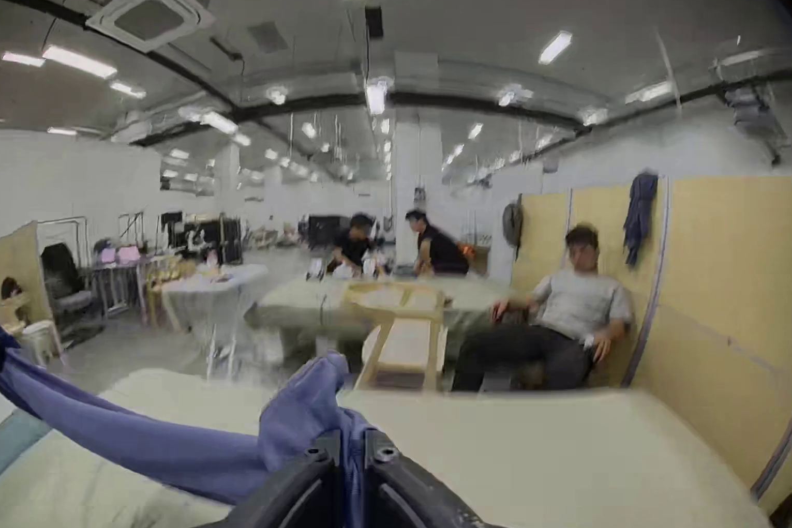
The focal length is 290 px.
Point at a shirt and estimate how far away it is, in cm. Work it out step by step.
Position in the image: (448, 258)
Edge pixels: (425, 228), (455, 272)
Span in the image = √((455 − 425)² + (272 − 228)²) = 53 px
Real span ≈ 53.4 cm
Distance from the camera = focal length × real span ÷ span in the image = 290 × 53.4 ÷ 53 = 292.2 cm
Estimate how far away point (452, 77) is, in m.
4.819
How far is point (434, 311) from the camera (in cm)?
107.7
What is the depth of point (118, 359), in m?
2.081
